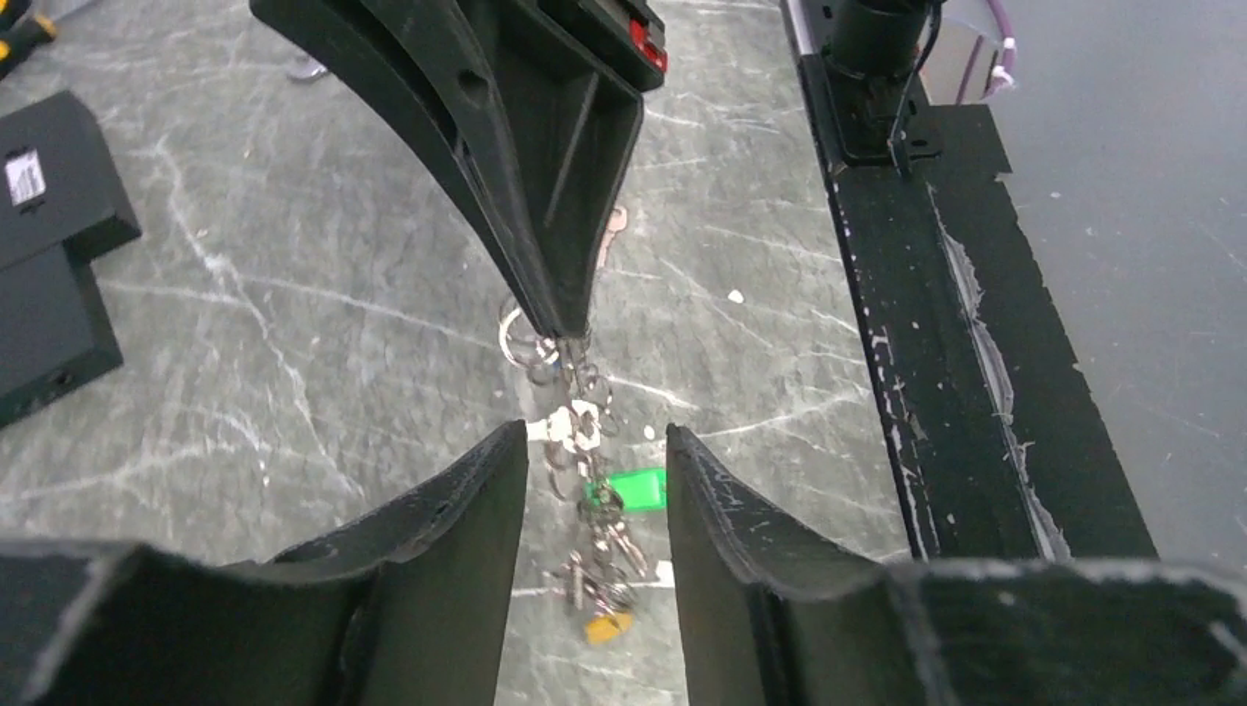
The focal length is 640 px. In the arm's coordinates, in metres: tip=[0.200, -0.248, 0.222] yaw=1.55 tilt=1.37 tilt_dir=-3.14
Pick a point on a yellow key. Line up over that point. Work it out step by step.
Yellow key: at (608, 625)
Going straight down, the gripper lands at: (646, 573)
Offset right in the image ≈ -0.019 m
Offset up in the image ≈ -0.026 m
Image right, in the arm's axes = (cos(yaw), sin(yaw)) = (cos(1.55), sin(1.55)) = (0.021, 1.000)
Image up, in the arm's axes = (-sin(yaw), cos(yaw)) = (-1.000, 0.021)
Move = offset right × image right + offset up × image up = -0.019 × (0.021, 1.000) + (-0.026) × (-1.000, 0.021) = (0.026, -0.020) m
New position = tip + move = (0.200, -0.248) + (0.026, -0.020) = (0.226, -0.268) m
Length of the move = √(0.026² + (-0.020)²) = 0.033 m
Lined up to begin with (within 0.02 m)? 0.033 ≥ 0.02, so no
